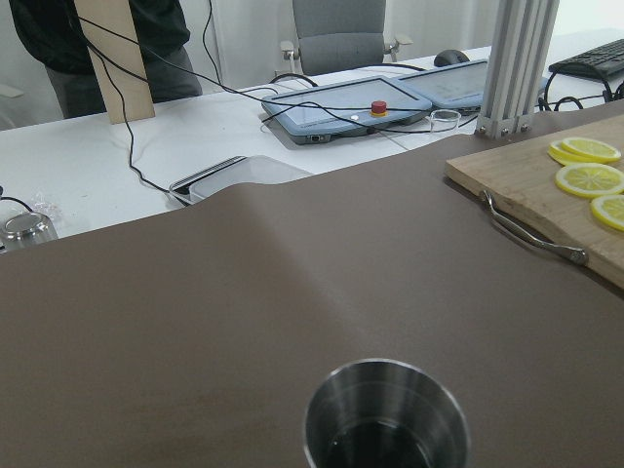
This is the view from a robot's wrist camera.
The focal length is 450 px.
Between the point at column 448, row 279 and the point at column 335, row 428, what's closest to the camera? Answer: The point at column 335, row 428
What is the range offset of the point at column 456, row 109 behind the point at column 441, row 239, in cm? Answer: 50.1 centimetres
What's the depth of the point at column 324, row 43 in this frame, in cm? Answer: 215.3 centimetres
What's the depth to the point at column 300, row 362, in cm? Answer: 29.3 centimetres
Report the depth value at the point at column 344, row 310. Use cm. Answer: 33.0 centimetres
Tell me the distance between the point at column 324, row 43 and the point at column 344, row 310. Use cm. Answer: 206.6 centimetres
